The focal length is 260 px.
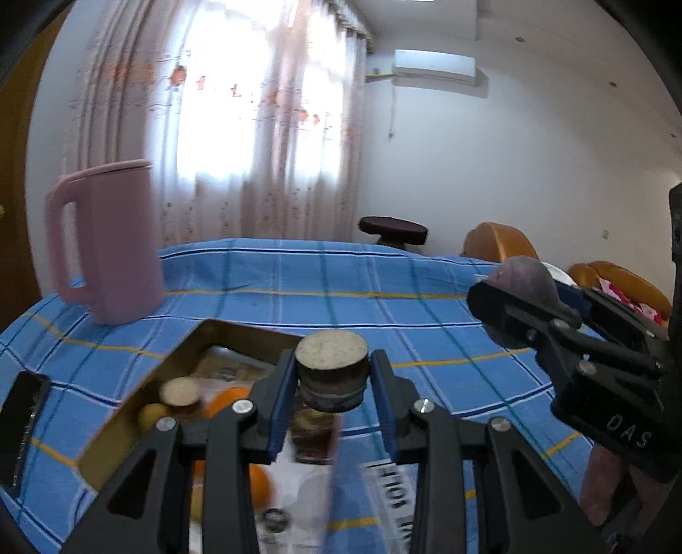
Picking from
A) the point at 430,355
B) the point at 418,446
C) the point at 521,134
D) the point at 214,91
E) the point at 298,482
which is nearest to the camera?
the point at 418,446

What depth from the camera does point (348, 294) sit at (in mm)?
405

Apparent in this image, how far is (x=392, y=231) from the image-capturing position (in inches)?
80.08

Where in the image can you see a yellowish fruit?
(154, 414)

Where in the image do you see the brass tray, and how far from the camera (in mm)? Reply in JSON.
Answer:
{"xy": [187, 341], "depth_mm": 210}

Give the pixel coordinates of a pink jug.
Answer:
(106,242)

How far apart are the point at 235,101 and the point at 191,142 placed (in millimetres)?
339

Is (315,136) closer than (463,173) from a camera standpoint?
Yes

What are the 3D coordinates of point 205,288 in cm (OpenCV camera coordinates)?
(-20.2, -0.4, 37.7)

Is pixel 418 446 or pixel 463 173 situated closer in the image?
pixel 418 446

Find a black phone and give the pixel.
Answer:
(23,426)

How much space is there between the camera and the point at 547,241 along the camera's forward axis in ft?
6.372

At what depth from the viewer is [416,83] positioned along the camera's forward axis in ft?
6.188

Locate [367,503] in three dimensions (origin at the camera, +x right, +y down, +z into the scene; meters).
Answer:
(0.023, 0.143, 0.131)

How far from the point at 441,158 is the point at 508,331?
2.592 m

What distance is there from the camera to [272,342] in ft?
0.779

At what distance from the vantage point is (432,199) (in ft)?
7.554

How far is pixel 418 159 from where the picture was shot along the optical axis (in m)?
2.212

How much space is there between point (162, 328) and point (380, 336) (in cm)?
27.8

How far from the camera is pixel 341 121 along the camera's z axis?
187.1 centimetres

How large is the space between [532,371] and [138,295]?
1.764 ft
